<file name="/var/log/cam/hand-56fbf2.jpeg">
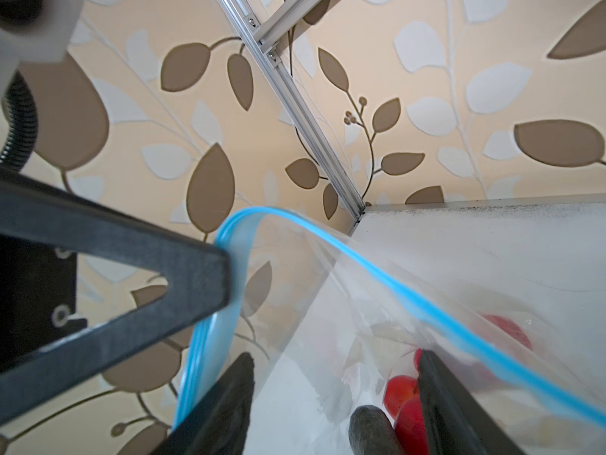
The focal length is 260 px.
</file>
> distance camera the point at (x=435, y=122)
41.7 cm
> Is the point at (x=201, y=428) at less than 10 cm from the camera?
Yes
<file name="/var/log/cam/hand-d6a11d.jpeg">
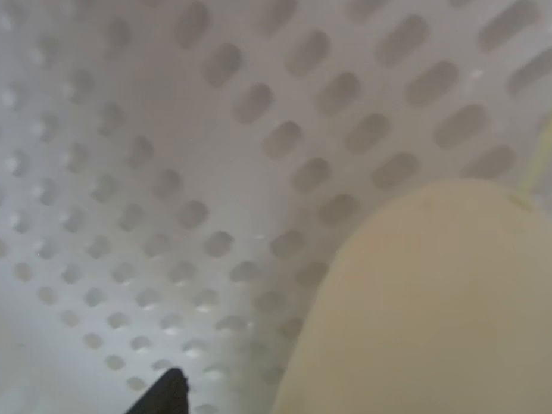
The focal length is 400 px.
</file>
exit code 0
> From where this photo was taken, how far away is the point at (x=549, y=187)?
7.3 cm
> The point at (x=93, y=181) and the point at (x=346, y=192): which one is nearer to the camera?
The point at (x=346, y=192)
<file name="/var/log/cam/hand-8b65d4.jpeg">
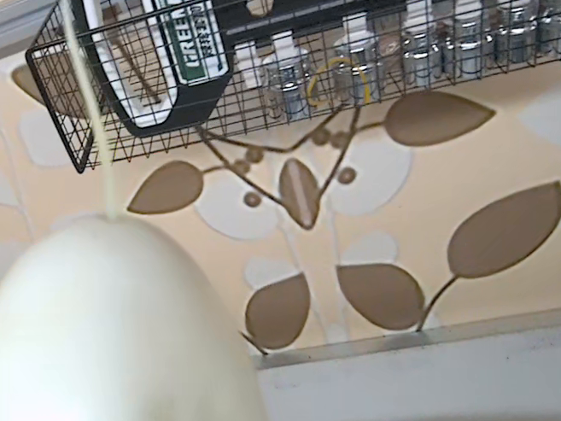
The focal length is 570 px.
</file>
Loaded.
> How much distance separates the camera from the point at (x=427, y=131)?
56.1 cm
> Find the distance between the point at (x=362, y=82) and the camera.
34.9 cm
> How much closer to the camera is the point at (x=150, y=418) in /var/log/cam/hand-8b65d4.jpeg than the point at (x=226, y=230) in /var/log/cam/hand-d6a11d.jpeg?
3.8 cm
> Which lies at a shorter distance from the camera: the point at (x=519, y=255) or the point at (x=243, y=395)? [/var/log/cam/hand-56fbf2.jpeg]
The point at (x=243, y=395)
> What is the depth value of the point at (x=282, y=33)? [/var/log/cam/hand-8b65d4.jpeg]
34.1 cm
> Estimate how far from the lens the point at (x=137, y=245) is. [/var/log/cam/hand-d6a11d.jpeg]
11.9 cm
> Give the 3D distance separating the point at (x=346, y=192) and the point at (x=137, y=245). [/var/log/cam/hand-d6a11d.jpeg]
6.2 cm
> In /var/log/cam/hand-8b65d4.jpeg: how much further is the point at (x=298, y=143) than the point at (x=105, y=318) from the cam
48.5 cm
